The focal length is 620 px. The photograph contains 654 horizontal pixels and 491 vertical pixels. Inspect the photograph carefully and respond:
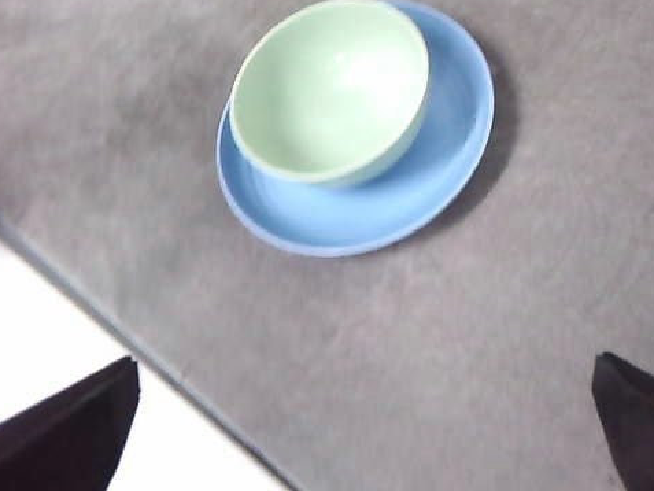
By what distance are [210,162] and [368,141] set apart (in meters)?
0.132

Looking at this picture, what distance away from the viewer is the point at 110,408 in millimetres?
114

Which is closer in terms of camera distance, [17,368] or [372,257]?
[372,257]

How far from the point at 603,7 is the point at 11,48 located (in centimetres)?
54.0

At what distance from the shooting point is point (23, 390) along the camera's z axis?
46.7 centimetres

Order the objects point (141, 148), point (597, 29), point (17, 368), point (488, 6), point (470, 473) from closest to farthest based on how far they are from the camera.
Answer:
point (470, 473)
point (597, 29)
point (488, 6)
point (17, 368)
point (141, 148)

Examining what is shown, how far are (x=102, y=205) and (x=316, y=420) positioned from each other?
254mm

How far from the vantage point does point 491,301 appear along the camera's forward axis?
1.198 ft

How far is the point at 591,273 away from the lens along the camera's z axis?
1.146ft

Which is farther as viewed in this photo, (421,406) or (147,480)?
(147,480)

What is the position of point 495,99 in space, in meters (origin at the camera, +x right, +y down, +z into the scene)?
(0.115, -0.100, 0.413)

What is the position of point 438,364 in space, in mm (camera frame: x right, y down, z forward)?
(66, 70, 365)

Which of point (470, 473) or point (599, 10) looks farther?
point (599, 10)

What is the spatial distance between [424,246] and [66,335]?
0.273 meters

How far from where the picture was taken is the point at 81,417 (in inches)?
4.13

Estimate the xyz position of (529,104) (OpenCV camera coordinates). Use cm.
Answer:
(13.5, -9.3, 40.1)

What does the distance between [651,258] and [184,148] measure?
1.137 feet

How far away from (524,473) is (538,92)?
23.8 centimetres

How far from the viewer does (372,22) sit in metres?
0.412

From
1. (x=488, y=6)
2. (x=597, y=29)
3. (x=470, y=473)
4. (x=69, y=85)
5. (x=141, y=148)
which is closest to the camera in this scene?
(x=470, y=473)

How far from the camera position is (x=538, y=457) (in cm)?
32.9

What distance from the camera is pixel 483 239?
380mm

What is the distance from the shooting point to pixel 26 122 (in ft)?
1.884
